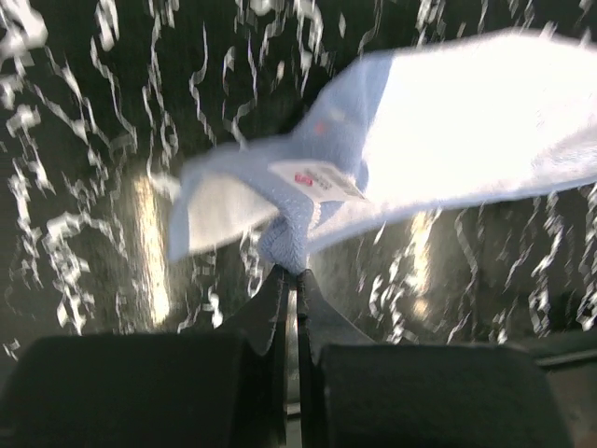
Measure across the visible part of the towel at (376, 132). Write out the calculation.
Actual size ~ 13.3 cm
Edge pixels: (355, 61), (403, 218)
Size in pixels = sqrt((403 - 355)**2 + (218 - 61)**2) = 164 px
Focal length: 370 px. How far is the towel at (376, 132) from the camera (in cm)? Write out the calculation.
Distance from the camera = focal length * actual size / size in pixels = 370 * 13.3 / 164 = 30.0 cm
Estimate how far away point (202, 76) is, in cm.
26.4
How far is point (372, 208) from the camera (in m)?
0.292
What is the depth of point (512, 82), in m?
0.294
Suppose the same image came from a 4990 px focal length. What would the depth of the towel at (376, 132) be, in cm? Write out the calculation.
Distance from the camera = focal length * actual size / size in pixels = 4990 * 13.3 / 164 = 404.7 cm
